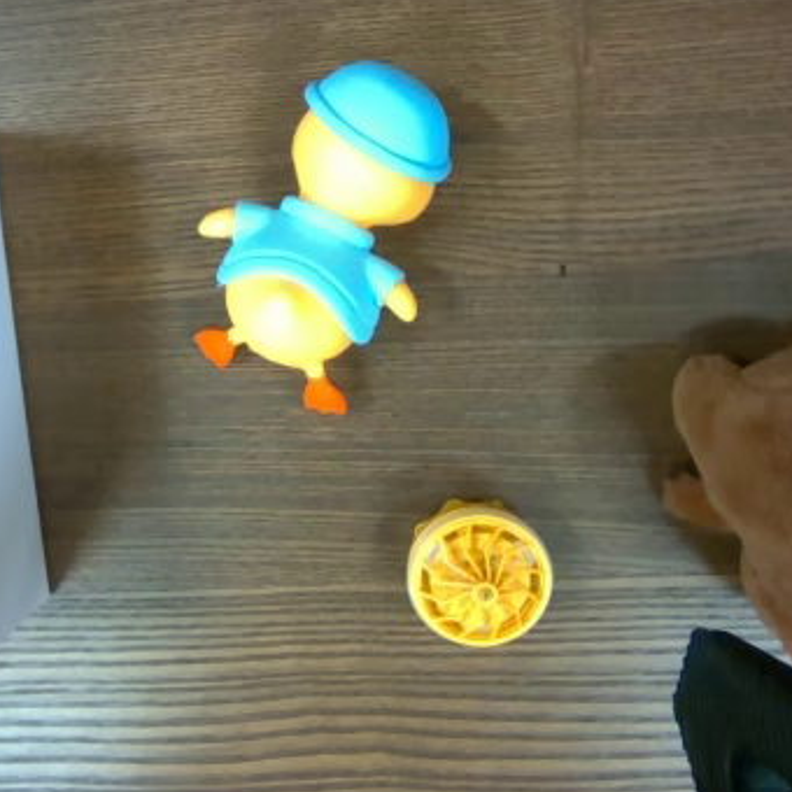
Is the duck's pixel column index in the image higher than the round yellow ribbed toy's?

No.

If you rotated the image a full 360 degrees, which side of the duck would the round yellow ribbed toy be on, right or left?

Right.

